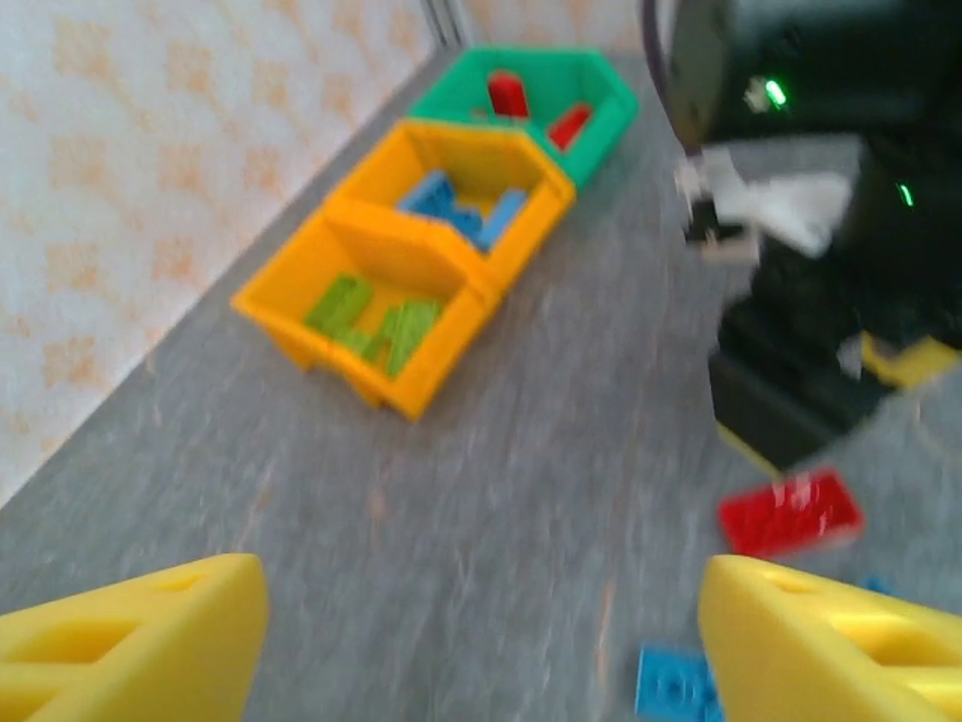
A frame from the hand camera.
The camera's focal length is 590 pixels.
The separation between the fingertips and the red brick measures 281 mm.
